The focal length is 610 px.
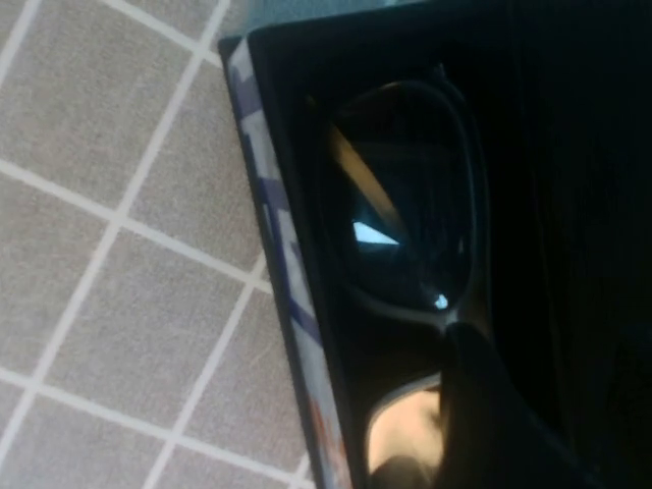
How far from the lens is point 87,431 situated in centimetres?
16.1

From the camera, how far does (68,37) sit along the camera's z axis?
0.482 feet

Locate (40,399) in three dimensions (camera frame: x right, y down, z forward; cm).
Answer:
(-7.0, 3.8, 15.7)

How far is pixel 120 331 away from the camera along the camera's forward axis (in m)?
0.16

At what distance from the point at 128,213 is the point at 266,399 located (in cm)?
6.3

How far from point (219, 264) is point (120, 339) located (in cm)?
3.2

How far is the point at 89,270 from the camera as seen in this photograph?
0.15 m

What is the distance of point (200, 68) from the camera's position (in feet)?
0.51

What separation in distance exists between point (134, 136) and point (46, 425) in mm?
77

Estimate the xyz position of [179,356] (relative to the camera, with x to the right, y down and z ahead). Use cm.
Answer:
(-3.7, 2.8, 16.4)

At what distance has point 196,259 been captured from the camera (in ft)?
0.53

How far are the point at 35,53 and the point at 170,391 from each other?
3.57 inches

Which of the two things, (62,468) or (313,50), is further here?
(62,468)

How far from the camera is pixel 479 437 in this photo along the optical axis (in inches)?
3.11

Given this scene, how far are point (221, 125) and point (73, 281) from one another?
2.14 inches

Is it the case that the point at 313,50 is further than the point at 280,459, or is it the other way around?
the point at 280,459

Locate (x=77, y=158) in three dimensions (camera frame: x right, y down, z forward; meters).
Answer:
(-0.059, -0.023, 0.151)

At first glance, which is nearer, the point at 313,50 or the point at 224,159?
the point at 313,50

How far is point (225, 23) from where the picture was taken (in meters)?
0.15

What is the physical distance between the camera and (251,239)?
0.541 feet

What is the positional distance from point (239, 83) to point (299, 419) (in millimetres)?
94
